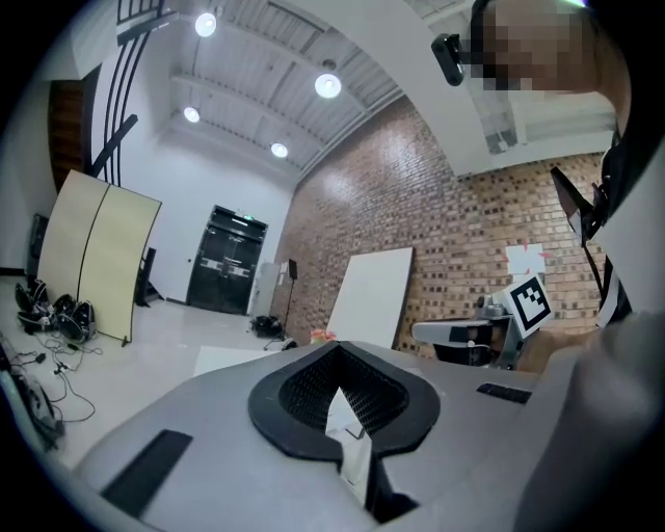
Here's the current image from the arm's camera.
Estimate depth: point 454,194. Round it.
roughly 1.3 m
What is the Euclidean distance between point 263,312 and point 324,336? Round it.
roughly 4.0 m
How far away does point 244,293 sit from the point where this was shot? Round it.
roughly 4.8 m
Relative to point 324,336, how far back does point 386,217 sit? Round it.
roughly 1.0 m
